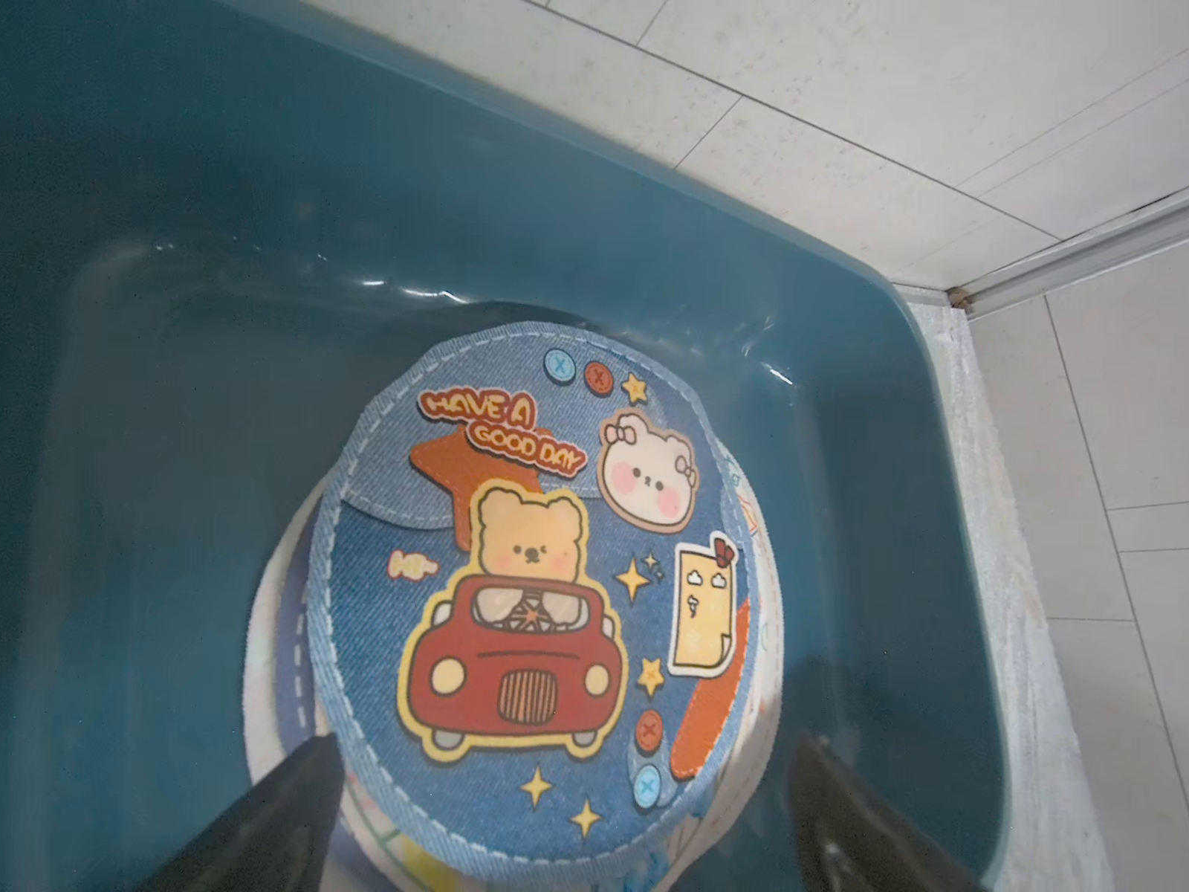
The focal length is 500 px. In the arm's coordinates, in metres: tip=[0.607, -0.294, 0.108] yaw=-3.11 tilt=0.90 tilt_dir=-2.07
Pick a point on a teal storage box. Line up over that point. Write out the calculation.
Teal storage box: pixel (642, 201)
Spot straight below the gripper: (464, 697)
Offset right in the image ~ 0.038 m
Offset up in the image ~ 0.142 m
Image right, in the arm's axes = (cos(yaw), sin(yaw)) = (cos(-3.11), sin(-3.11)) = (-1.000, -0.032)
Image up, in the arm's axes = (-sin(yaw), cos(yaw)) = (0.032, -1.000)
Move = offset right * image right + offset up * image up = 0.038 * (-1.000, -0.032) + 0.142 * (0.032, -1.000) = (-0.033, -0.143) m
Goal = tip + move = (0.607, -0.294) + (-0.033, -0.143) = (0.574, -0.437) m
Distance to move = sqrt((-0.033)**2 + (-0.143)**2) = 0.147 m
Lined up before moving (within 0.02 m)? 0.147 >= 0.02, so no
